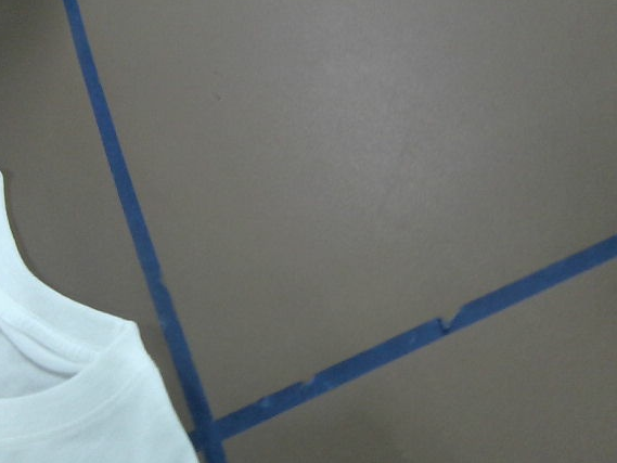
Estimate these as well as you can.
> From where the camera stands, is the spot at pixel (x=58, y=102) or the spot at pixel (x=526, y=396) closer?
The spot at pixel (x=526, y=396).
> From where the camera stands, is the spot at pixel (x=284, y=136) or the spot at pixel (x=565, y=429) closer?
The spot at pixel (x=565, y=429).
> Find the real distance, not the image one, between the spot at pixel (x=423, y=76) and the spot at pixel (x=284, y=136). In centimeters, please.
9.2 centimetres.
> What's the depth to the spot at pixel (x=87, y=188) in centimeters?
30.6 centimetres.
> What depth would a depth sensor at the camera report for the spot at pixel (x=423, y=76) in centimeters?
30.5 centimetres.
